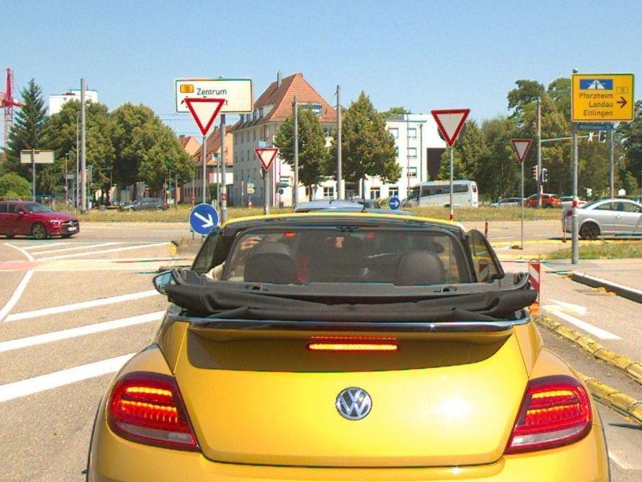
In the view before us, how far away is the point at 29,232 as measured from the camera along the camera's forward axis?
41.6 metres

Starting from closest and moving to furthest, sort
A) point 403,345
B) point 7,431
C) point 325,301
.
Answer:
1. point 403,345
2. point 325,301
3. point 7,431

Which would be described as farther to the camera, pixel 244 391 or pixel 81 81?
pixel 81 81

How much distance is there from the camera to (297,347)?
3.52 meters

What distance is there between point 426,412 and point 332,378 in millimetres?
309

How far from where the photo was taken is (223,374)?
3456 mm

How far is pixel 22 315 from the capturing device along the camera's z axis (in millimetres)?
14881

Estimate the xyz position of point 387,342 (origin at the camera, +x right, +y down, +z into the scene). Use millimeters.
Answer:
(219, 316, 3506)

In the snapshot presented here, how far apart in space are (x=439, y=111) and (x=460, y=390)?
1850 cm

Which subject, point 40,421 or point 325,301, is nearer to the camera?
point 325,301

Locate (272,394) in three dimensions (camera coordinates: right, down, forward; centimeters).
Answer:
(-15, 46, 337)

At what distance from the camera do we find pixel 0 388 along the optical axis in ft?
29.2

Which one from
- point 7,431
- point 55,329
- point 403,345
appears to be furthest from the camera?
point 55,329

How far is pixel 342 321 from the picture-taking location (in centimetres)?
360

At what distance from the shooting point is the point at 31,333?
1277cm

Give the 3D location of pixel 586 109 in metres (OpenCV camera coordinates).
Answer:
(6.39, -3.02, 25.48)

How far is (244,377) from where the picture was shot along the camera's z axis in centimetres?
342

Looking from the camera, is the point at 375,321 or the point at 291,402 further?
the point at 375,321

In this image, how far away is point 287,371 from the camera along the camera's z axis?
11.2 feet

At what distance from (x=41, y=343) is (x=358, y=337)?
29.4 feet

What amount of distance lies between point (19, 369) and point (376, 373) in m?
7.14

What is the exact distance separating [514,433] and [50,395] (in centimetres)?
604

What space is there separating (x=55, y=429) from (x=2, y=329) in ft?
21.1
